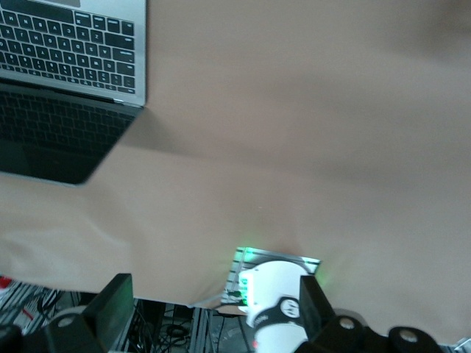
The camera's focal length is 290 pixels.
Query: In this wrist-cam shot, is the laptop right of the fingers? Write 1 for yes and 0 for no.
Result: 0
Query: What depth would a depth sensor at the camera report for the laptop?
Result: The depth is 40.8 centimetres.
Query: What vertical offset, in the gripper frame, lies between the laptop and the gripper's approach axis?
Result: That's 20.8 centimetres up, gripper frame.
